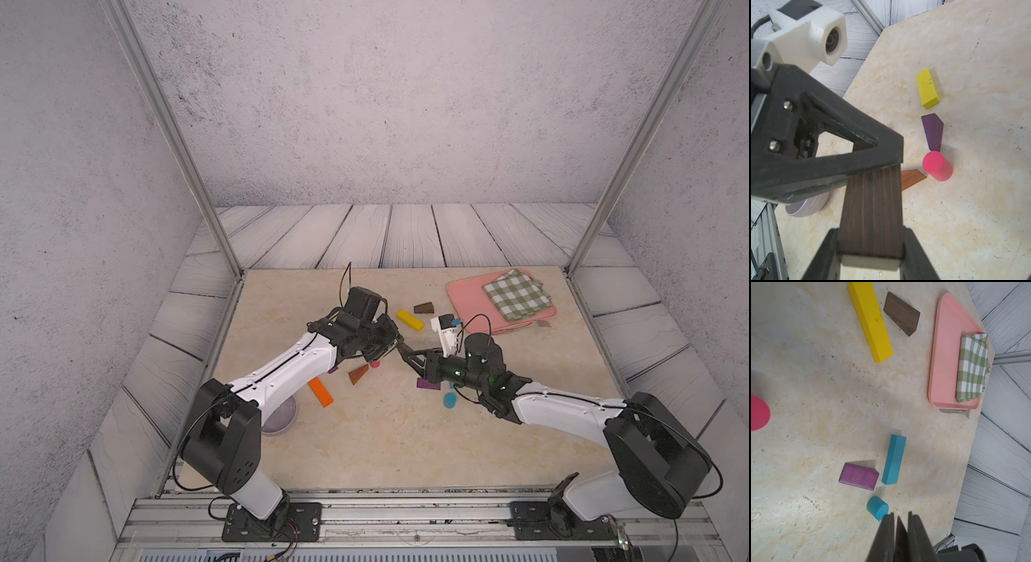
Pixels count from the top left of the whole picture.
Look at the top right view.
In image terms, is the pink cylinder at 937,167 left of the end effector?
No.

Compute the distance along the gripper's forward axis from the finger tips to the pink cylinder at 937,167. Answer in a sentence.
The pink cylinder at 937,167 lies ahead of the gripper tips, along the gripper axis, by 12.7 cm.

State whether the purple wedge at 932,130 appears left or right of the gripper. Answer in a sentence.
To bring the tool in line with the purple wedge at 932,130, nudge it right.

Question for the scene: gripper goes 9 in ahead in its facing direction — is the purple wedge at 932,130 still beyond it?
No.

